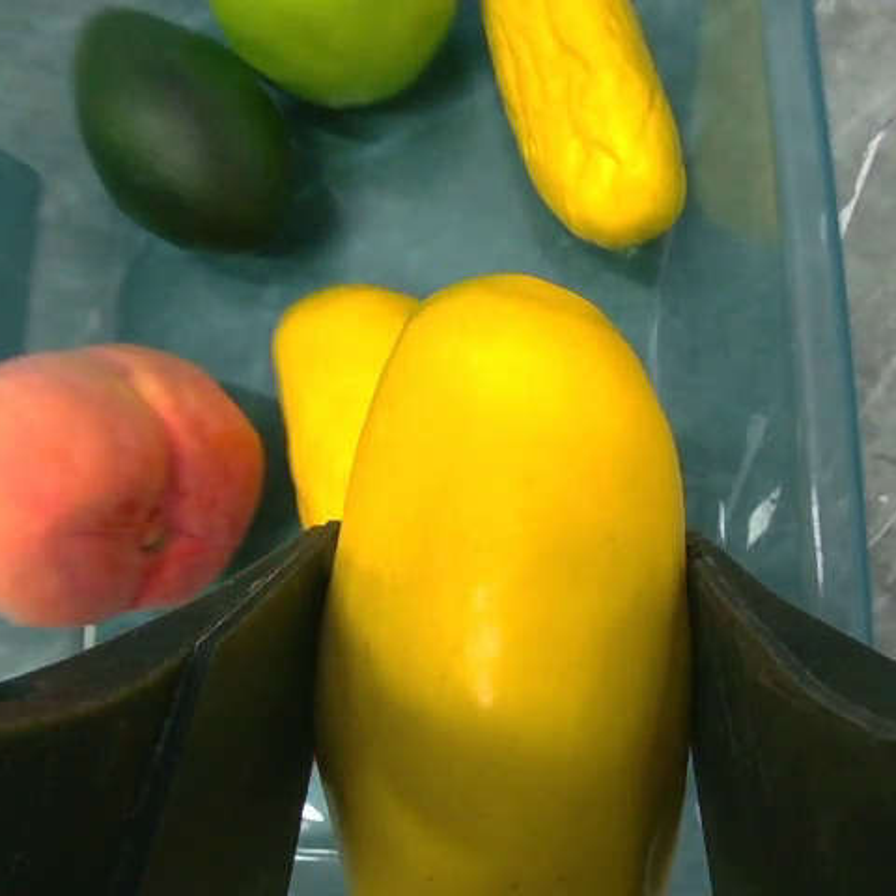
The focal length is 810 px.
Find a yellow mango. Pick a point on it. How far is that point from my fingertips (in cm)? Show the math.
Where the fingertips would meet: at (505, 546), depth ≈ 14.9 cm
Yellow mango: at (516, 430), depth ≈ 11.6 cm
Ahead = object depth - fingertip depth = 11.6 - 14.9 = -3.3 cm
Right of the fingertips ≈ 0.3 cm
Down from the fingertips ≈ -2.1 cm
Distance = √(ahead² + right² + down²) = √((-3.3)² + 0.3² + (-2.1)²) = 3.9 cm
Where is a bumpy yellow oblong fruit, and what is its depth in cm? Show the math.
Position in the image: (587, 112)
Edges: (516, 138), (661, 90)
Apparent size = √((661 - 516)² + (138 - 90)²) = 153 px
True size ≈ 4.5 cm
Distance from the camera = focal length · true size / apparent size = 810 · 4.5 / 153 = 23.8 cm
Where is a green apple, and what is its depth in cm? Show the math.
Position in the image: (329, 38)
Edges: (238, 55), (435, 55)
Apparent size = 435 - 238 = 197 px
True size ≈ 6.1 cm
Distance from the camera = focal length · true size / apparent size = 810 · 6.1 / 197 = 25.1 cm
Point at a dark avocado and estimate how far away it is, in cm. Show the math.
Position in the image: (180, 122)
Edges: (74, 81), (294, 192)
Apparent size = √((294 - 74)² + (192 - 81)²) = 246 px
True size ≈ 7.1 cm
Distance from the camera = focal length · true size / apparent size = 810 · 7.1 / 246 = 23.4 cm
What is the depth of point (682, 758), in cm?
12.3
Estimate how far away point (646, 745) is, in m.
0.112
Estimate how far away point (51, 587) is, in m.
0.191
